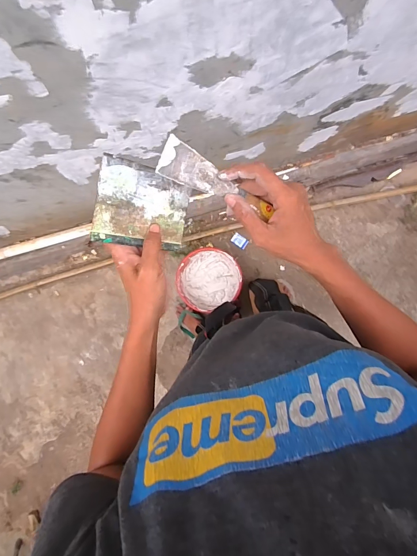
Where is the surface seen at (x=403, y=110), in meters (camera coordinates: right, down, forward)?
(0.613, -0.526, 1.037)

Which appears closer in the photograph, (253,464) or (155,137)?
(253,464)

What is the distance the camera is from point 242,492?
0.687 feet

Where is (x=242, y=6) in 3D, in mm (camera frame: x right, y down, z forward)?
(49, -393, 478)

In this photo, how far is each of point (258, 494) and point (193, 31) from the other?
586mm

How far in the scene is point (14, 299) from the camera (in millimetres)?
1538

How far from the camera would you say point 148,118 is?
0.705 meters

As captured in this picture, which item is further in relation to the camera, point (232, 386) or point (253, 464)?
point (232, 386)

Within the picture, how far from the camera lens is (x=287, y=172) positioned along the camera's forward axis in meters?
1.302

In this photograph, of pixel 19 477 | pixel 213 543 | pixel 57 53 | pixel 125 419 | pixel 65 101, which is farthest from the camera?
pixel 19 477

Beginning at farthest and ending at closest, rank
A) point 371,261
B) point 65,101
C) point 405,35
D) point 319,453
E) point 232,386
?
1. point 371,261
2. point 405,35
3. point 65,101
4. point 232,386
5. point 319,453

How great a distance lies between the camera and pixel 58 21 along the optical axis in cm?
42.4

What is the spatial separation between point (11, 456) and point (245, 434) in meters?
1.808

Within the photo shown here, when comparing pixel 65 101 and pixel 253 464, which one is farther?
pixel 65 101

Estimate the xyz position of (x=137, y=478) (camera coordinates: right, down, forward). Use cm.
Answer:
(-5.3, 15.0, 24.7)

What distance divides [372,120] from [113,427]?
1.147 meters

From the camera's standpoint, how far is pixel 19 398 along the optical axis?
1541mm

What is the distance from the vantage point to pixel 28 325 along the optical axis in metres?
1.534

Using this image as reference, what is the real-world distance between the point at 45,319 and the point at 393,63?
1.524 m

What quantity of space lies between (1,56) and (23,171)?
1.355 ft

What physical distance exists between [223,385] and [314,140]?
1.032 m

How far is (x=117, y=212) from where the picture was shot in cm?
35.4

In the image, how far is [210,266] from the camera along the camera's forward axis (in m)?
1.410
